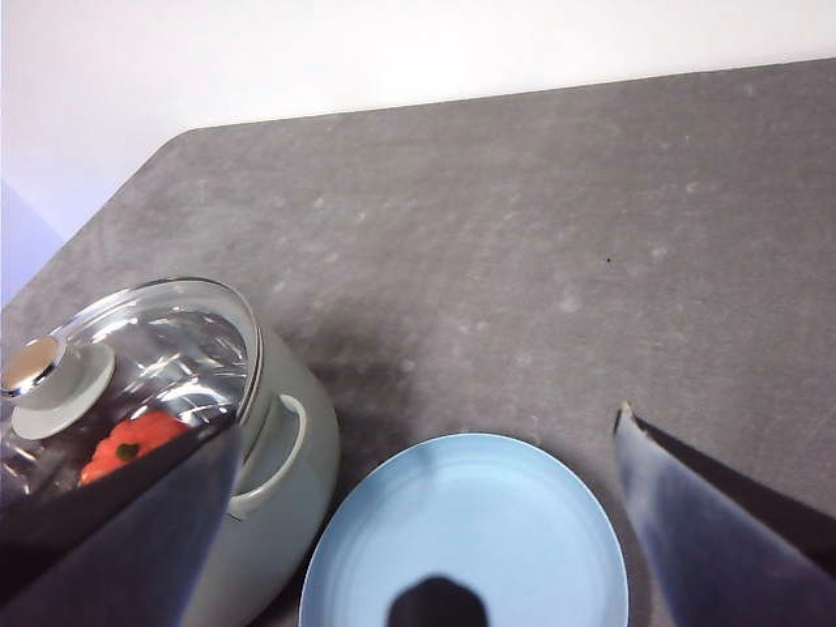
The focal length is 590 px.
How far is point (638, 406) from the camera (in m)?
0.41
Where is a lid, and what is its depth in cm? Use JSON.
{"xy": [170, 345], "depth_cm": 46.9}
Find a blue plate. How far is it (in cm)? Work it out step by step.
Location: (477, 510)
Edge pixels: (325, 530), (611, 530)
Size in pixels = 611 - 325 = 286 px
Actual size ≈ 18.8 cm
Distance from the camera = focal length · actual size / size in pixels = 590 · 18.8 / 286 = 38.8 cm
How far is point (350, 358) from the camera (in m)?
0.54
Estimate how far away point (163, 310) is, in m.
0.45
